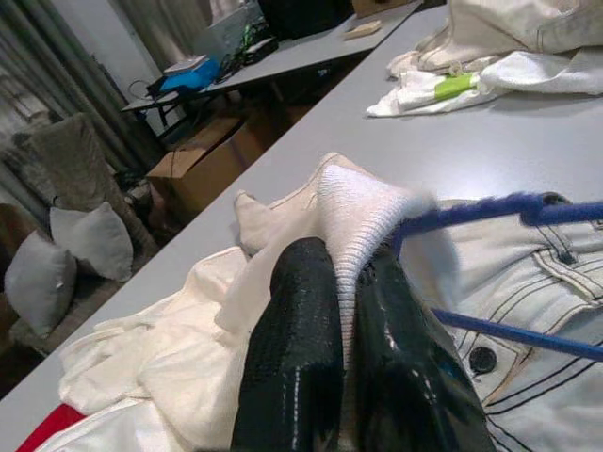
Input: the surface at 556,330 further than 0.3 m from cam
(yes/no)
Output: No
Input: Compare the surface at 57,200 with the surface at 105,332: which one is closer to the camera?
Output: The surface at 105,332
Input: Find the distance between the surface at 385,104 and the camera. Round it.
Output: 0.64 m
